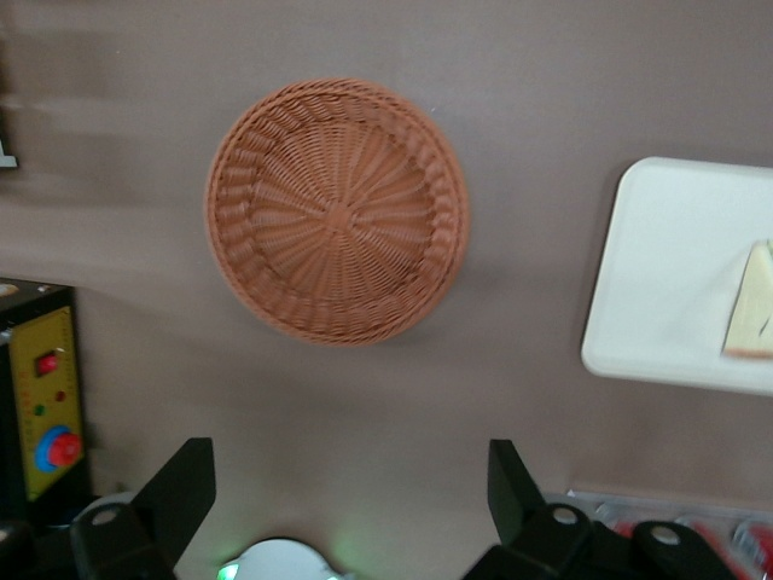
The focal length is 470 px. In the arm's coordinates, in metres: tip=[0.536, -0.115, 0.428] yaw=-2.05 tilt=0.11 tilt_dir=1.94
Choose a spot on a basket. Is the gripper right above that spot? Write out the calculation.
Basket: at (336, 212)
Going straight down, the gripper lands at: (401, 255)
Gap right in the image ≈ -0.077 m
Gap up in the image ≈ 0.053 m
Image right, in the arm's axes = (cos(yaw), sin(yaw)) = (cos(-2.05), sin(-2.05)) = (-0.461, -0.887)
Image up, in the arm's axes = (-sin(yaw), cos(yaw)) = (0.887, -0.461)
Move = gap right * image right + gap up * image up = -0.077 * (-0.461, -0.887) + 0.053 * (0.887, -0.461) = (0.083, 0.044) m
Target = tip + move = (0.536, -0.115) + (0.083, 0.044) = (0.619, -0.071) m
Distance to move = sqrt(0.083^2 + 0.044^2) = 0.094 m
Lined up (within 0.02 m)? 0.094 >= 0.02, so no
